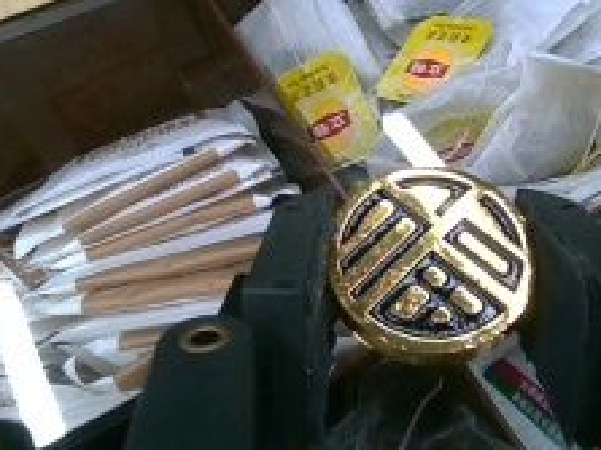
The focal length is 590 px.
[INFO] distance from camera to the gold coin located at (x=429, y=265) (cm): 9
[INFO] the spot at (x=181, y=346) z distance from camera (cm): 7
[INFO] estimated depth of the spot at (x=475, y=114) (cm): 14
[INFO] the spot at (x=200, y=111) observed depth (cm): 20
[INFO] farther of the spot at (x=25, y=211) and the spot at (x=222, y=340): spot at (x=25, y=211)
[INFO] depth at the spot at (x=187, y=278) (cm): 14
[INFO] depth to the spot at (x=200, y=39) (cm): 19
